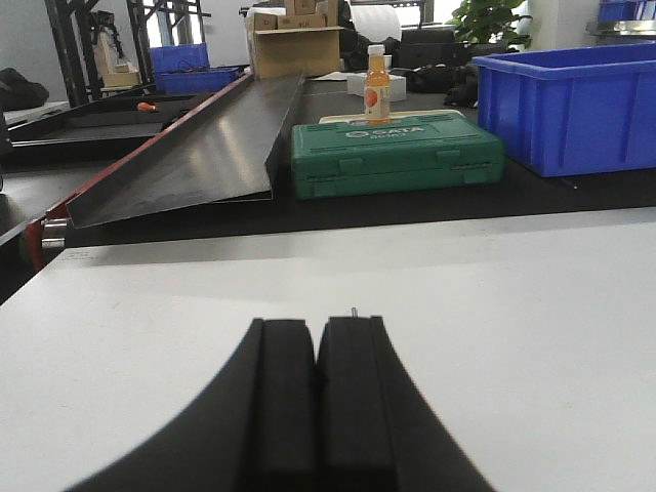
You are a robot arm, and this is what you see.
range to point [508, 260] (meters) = 0.659
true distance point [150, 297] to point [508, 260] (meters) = 0.460
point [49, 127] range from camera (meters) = 2.374
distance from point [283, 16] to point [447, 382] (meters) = 2.661
